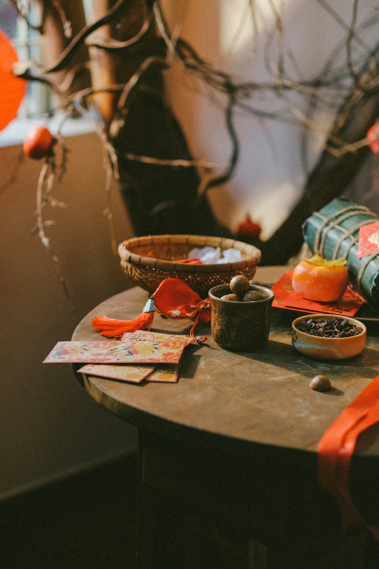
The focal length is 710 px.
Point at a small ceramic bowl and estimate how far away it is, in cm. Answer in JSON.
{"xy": [326, 343], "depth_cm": 87.5}
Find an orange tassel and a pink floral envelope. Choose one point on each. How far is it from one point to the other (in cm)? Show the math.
Orange tassel: at (125, 325), depth ≈ 96.8 cm
Pink floral envelope: at (118, 351), depth ≈ 88.1 cm
Offset across the image ≈ 2.8 cm
Depth offset = 96.8 - 88.1 = 8.7 cm
Total distance = sqrt(offset across the image^2 + depth offset^2) = sqrt(2.8^2 + 8.7^2) = 9.1 cm
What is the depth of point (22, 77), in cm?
125.6
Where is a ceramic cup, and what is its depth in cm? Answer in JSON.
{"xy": [240, 319], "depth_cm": 89.6}
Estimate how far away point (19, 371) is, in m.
1.35
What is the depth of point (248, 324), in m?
0.90
